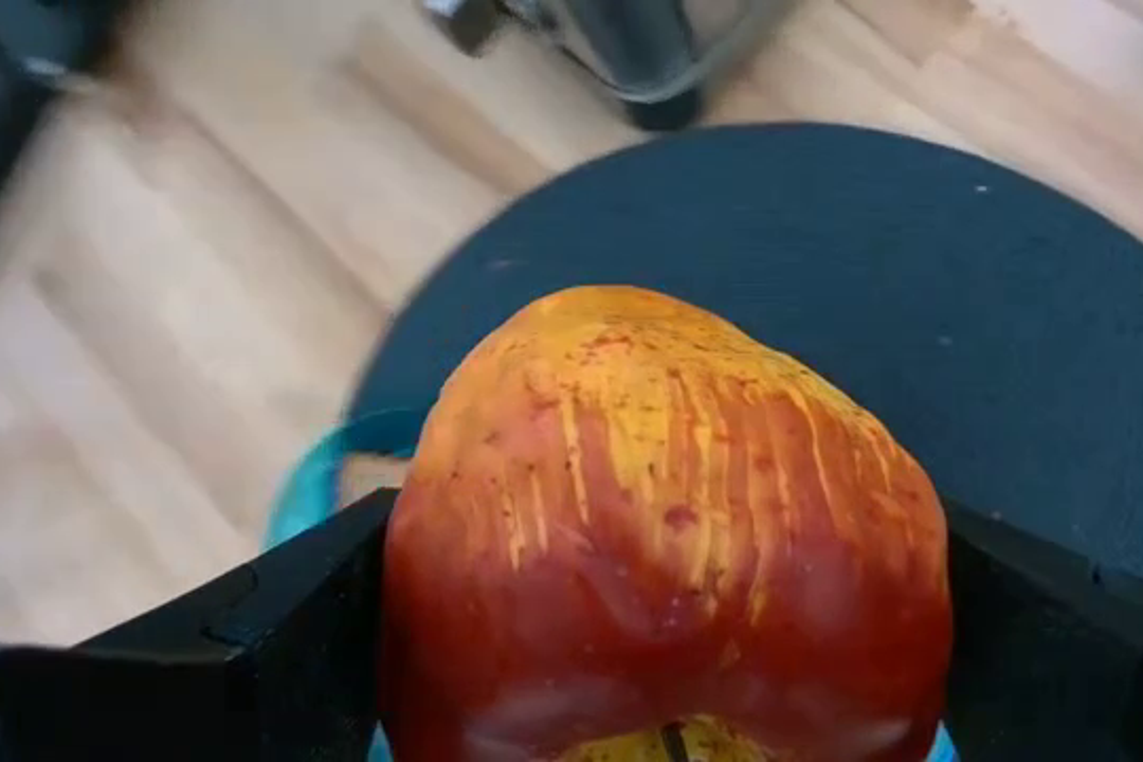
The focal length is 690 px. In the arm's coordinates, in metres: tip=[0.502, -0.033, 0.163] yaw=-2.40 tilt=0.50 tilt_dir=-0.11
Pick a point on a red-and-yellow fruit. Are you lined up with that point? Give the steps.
Red-and-yellow fruit: pixel (659, 530)
Spot straight below the gripper: (656, 500)
Gap right in the image ≈ 0.011 m
Gap up in the image ≈ 0.003 m
Image right, in the arm's axes = (cos(yaw), sin(yaw)) = (cos(-2.40), sin(-2.40)) = (-0.737, -0.675)
Image up, in the arm's axes = (-sin(yaw), cos(yaw)) = (0.675, -0.737)
Move = gap right * image right + gap up * image up = 0.011 * (-0.737, -0.675) + 0.003 * (0.675, -0.737) = (-0.006, -0.010) m
New position = tip + move = (0.502, -0.033) + (-0.006, -0.010) = (0.496, -0.043) m
Distance to move = sqrt((-0.006)^2 + (-0.010)^2) = 0.012 m
Lined up (within 0.02 m)? 0.012 < 0.02, so yes
